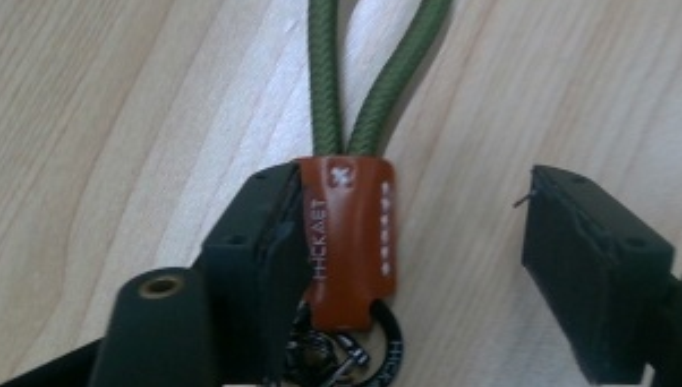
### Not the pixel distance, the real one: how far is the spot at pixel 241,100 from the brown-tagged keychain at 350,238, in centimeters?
A string stretched from the spot at pixel 241,100 to the brown-tagged keychain at 350,238 would measure 4.5 cm.

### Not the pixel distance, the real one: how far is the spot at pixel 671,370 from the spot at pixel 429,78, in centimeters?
A string stretched from the spot at pixel 671,370 to the spot at pixel 429,78 would measure 8.3 cm.

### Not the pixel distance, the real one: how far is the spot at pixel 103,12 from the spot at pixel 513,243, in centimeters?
A string stretched from the spot at pixel 103,12 to the spot at pixel 513,243 would measure 11.7 cm.

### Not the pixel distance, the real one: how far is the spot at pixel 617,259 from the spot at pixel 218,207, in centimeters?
A string stretched from the spot at pixel 617,259 to the spot at pixel 218,207 would measure 9.0 cm.

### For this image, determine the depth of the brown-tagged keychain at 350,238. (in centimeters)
Looking through the camera, the brown-tagged keychain at 350,238 is about 11.0 cm away.

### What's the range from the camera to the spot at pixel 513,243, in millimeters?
The spot at pixel 513,243 sits 118 mm from the camera.

